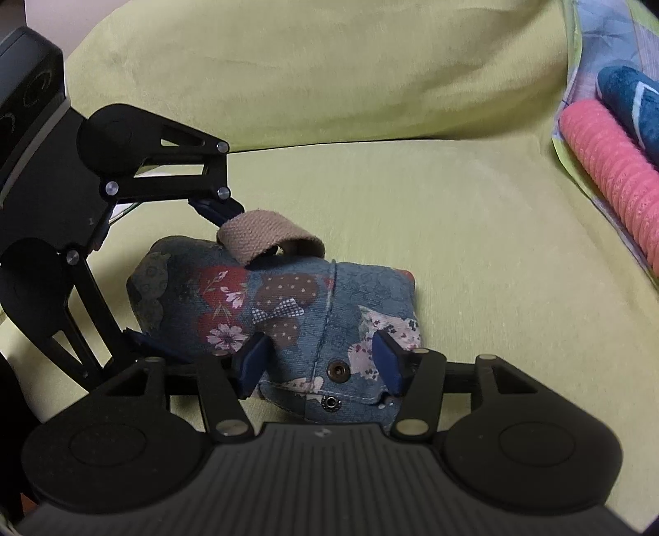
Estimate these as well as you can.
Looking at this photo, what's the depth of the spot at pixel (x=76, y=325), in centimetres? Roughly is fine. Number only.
11
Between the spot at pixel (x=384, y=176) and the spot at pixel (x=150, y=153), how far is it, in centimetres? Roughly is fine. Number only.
29
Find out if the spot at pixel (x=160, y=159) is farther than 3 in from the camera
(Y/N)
Y.
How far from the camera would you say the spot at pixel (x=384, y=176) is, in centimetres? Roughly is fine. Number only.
37
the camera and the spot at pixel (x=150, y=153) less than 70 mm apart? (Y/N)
N.
